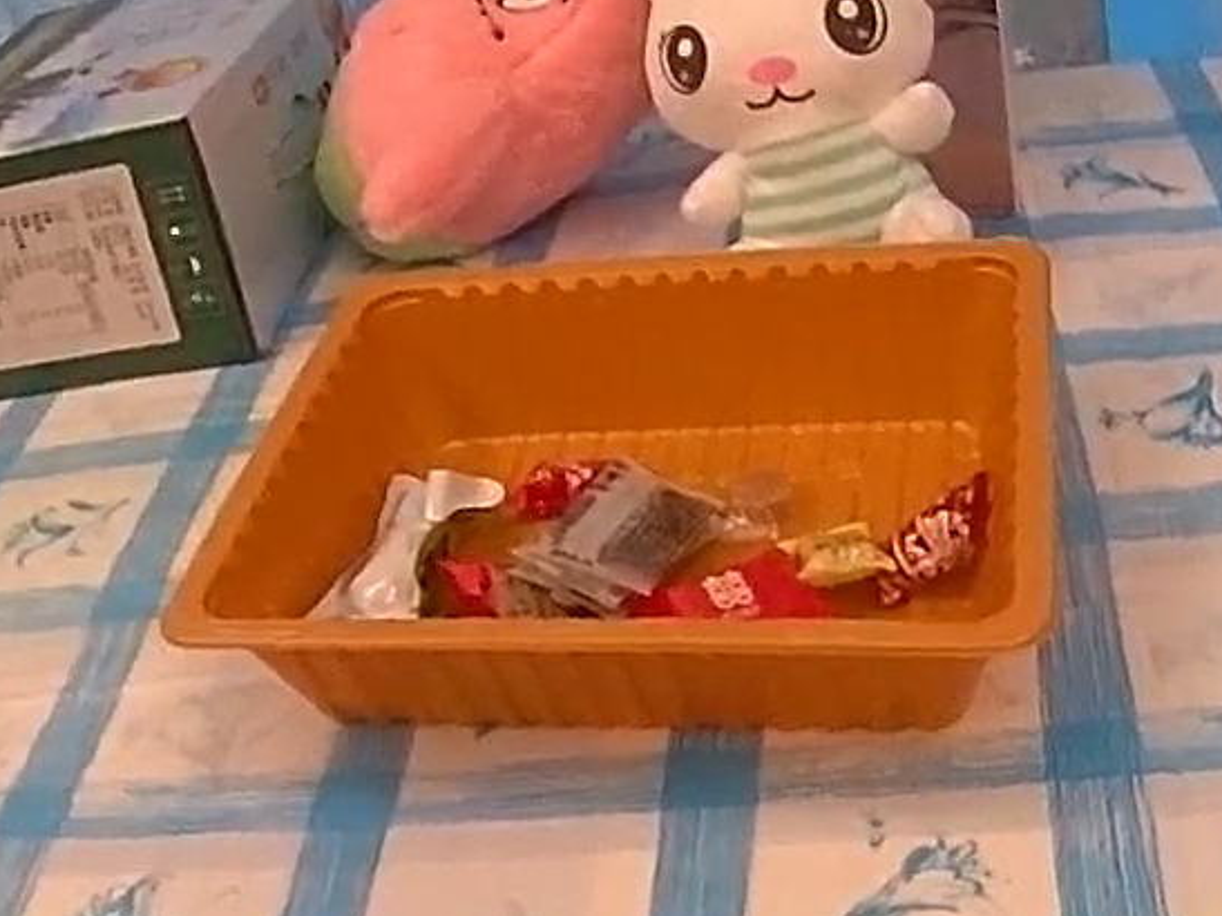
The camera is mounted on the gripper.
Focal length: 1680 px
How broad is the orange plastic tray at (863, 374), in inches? 10.9 in.
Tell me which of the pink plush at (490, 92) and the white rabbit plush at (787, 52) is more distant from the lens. The pink plush.
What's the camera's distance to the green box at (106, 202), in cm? 73.2 cm.
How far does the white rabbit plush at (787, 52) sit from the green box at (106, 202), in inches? 12.7 in.
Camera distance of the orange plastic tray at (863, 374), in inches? 24.8 in.
